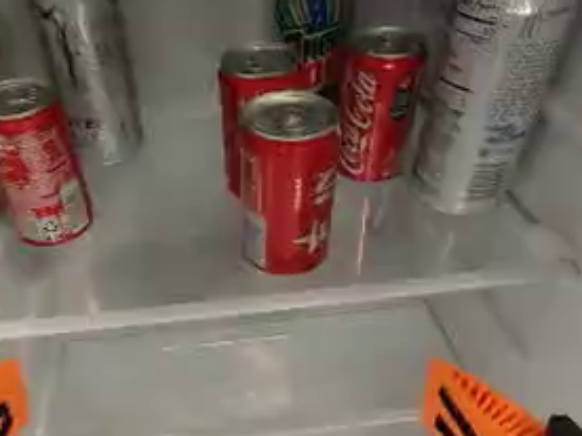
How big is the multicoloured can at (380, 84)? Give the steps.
Real size: about 11.2 cm
Edges: (363, 180), (392, 25)
Size in pixels = sqrt((392 - 363)^2 + (180 - 25)^2) = 158 px
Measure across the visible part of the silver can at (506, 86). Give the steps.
Real size: about 6.0 cm
Edges: (444, 68), (544, 97)
Size in pixels = sqrt((544 - 444)^2 + (97 - 68)^2) = 104 px
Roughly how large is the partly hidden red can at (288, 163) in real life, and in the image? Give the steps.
Real size: about 11.0 cm
Edges: (288, 91), (288, 272)
Size in pixels = 272 - 91 = 181 px
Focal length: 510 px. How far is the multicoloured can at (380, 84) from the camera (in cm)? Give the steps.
Depth = focal length * real size / size in pixels = 510 * 11.2 / 158 = 36.2 cm
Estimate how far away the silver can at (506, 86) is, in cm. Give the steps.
Depth = focal length * real size / size in pixels = 510 * 6.0 / 104 = 29.4 cm
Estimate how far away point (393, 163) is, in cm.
38.9
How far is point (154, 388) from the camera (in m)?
0.493
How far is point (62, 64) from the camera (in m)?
0.368
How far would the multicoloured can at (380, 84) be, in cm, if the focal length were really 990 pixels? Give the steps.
Depth = focal length * real size / size in pixels = 990 * 11.2 / 158 = 70.2 cm
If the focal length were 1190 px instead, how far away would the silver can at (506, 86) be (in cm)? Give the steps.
Depth = focal length * real size / size in pixels = 1190 * 6.0 / 104 = 68.7 cm
